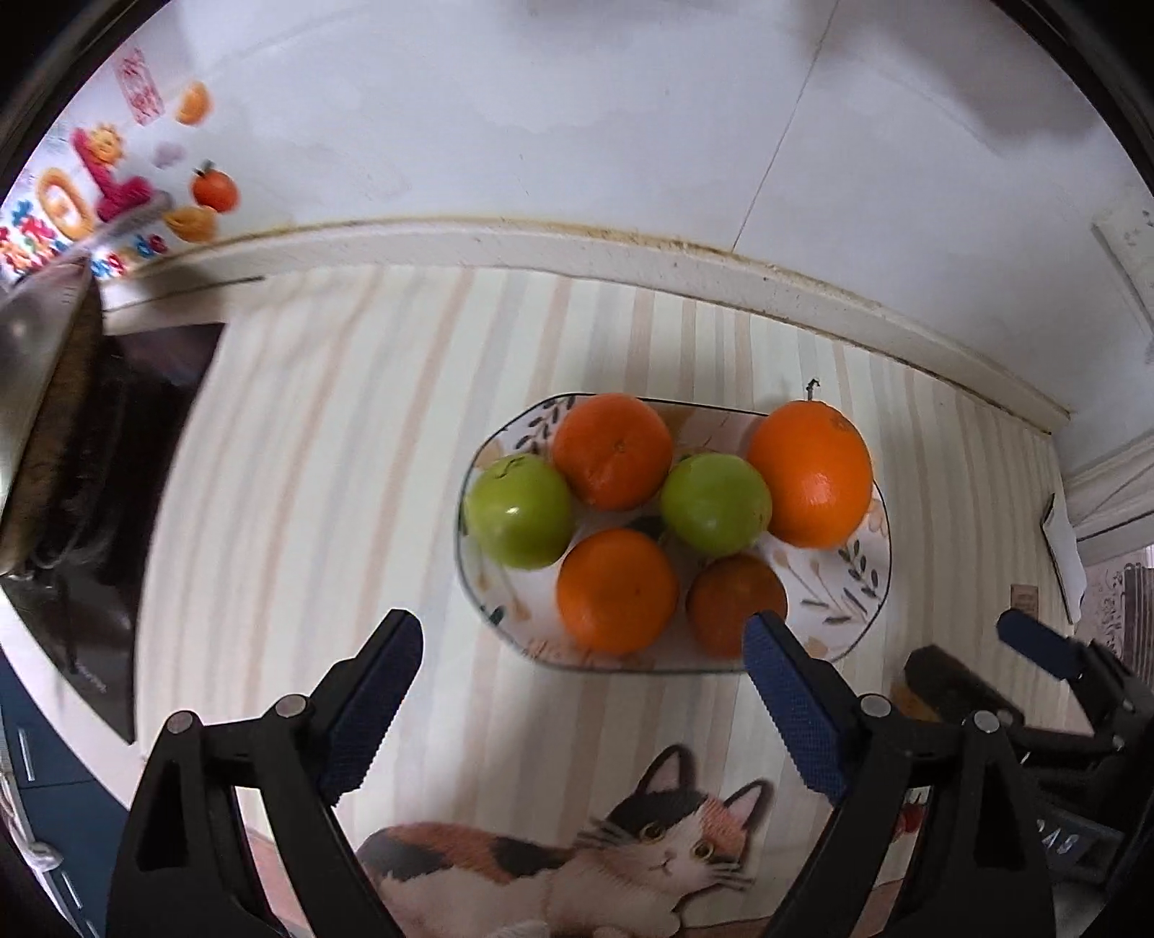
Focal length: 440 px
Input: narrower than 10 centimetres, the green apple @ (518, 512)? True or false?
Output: True.
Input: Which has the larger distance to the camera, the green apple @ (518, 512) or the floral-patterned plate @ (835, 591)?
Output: That would be the floral-patterned plate.
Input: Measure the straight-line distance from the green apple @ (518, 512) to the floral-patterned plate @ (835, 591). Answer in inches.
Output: Approximately 8.4 inches.
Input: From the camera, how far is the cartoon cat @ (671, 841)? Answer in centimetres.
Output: It's about 21.1 centimetres away.
